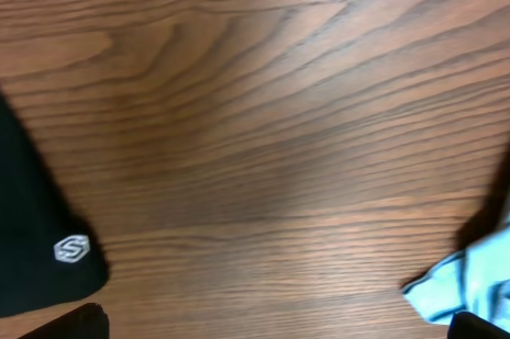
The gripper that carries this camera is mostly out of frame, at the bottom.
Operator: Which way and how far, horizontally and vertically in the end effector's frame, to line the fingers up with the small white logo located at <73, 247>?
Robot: Left 13.1 cm and down 5.5 cm
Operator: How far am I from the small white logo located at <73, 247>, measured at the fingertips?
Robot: About 18.4 cm
